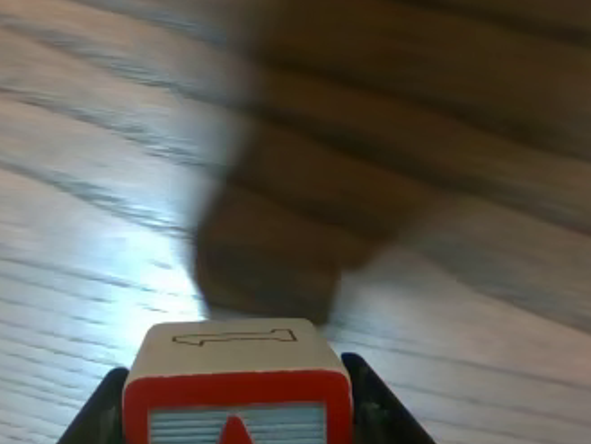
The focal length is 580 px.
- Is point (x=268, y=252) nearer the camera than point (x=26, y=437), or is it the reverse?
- Point (x=268, y=252) is the nearer one.
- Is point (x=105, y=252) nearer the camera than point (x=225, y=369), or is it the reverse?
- Point (x=225, y=369) is the nearer one.
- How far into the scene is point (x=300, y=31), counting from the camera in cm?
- 9.7 centimeters or so.
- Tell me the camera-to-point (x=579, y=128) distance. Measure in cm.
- The depth is 10.2 centimeters.
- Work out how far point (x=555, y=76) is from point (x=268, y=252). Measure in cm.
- Around 5.7 centimeters, point to point.
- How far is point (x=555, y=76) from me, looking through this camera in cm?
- Close to 9.9 centimeters.
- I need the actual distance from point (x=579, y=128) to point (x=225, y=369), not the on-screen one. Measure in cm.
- roughly 7.1 centimeters
